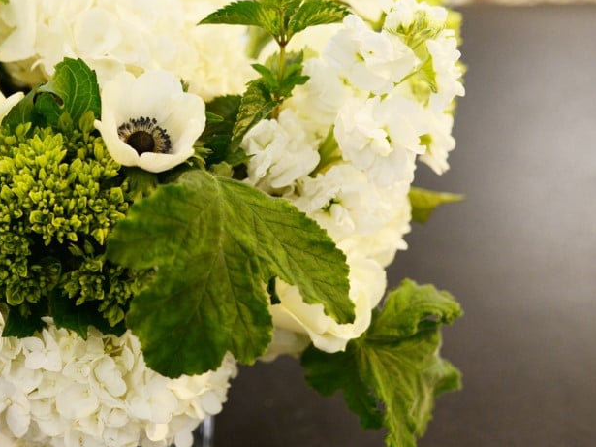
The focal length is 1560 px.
The floral arrangement — depth?
644 mm, roughly.

Guess how far the white flower cluster at (358, 151) is from the lens.
639 mm or so.

quick q: the surface at (584, 396) under 2000 mm from the cam?
yep

Say the depth of the green leaf at (219, 271).
I'd estimate 630 mm.

